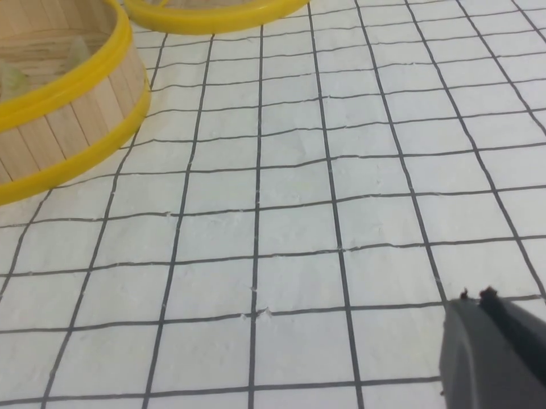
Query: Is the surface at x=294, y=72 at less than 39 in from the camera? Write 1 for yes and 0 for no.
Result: 1
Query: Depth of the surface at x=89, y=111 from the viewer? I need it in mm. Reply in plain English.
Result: The z-distance from the camera to the surface at x=89, y=111 is 361 mm.
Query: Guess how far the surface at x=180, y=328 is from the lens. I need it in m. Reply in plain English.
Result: The surface at x=180, y=328 has a depth from the camera of 0.264 m.
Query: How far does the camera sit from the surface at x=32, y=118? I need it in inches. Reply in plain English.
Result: The surface at x=32, y=118 sits 13.2 in from the camera.
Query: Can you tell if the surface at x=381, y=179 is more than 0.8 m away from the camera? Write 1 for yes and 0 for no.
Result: 0
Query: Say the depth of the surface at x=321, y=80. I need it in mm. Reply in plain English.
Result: The surface at x=321, y=80 appears at a camera distance of 432 mm.
